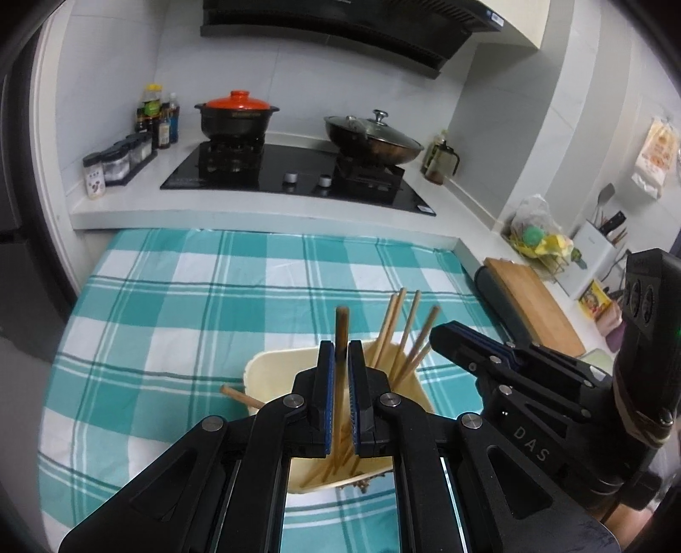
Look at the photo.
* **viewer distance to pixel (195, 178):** 22.0 inches
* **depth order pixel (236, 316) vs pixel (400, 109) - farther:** pixel (400, 109)
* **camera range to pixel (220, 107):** 20.5 inches
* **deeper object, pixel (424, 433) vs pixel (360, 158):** pixel (360, 158)
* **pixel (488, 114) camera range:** 29.0 inches
